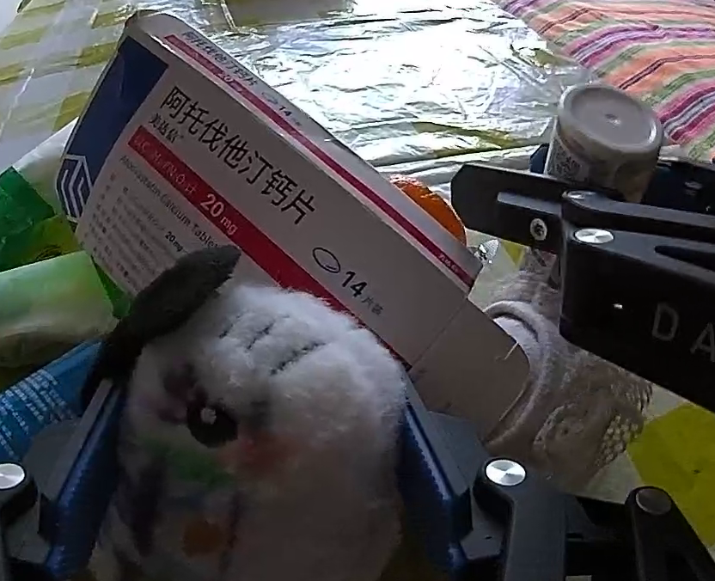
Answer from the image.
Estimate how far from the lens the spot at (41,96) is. 33.1 cm
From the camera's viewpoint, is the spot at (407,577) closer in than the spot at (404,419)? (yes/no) no
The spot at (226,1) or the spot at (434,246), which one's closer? the spot at (434,246)
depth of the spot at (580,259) 7.7 cm
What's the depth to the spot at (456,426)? 9.5 cm
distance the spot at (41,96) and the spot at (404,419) 38.0 cm
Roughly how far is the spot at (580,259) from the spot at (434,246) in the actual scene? 5.5 cm
